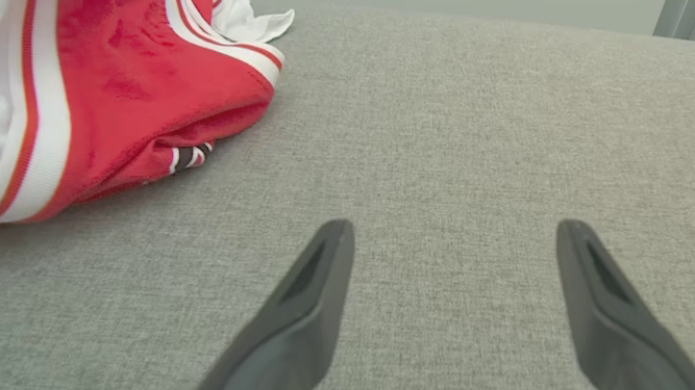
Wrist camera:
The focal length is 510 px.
* **point column 98, row 232 distance to camera (centimeters):** 21
* **camera range to point column 68, row 77 (centimeters):** 22
* **sensor-to-point column 671, row 43 distance (centimeters):** 36
* **point column 339, row 275 range from camera (centimeters):** 9
* **point column 211, row 104 depth (from camera) (centimeters):** 23
* **which nearer point column 560, row 167 vs point column 67, row 305:** point column 67, row 305
* **measured distance point column 339, row 275 to point column 67, row 305 (centimeters):** 14
